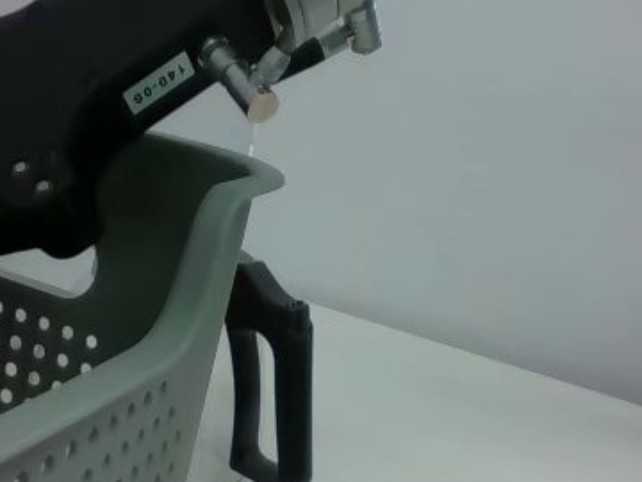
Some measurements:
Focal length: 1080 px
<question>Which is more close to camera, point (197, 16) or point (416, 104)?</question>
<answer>point (197, 16)</answer>
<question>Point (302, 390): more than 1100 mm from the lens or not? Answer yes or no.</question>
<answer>no</answer>
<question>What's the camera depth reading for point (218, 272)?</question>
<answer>approx. 276 mm</answer>
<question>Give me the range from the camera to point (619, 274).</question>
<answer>approx. 877 mm</answer>
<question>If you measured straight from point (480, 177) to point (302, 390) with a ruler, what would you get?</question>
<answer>approx. 423 mm</answer>
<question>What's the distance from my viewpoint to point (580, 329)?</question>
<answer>approx. 890 mm</answer>
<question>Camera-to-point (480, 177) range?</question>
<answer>approx. 899 mm</answer>
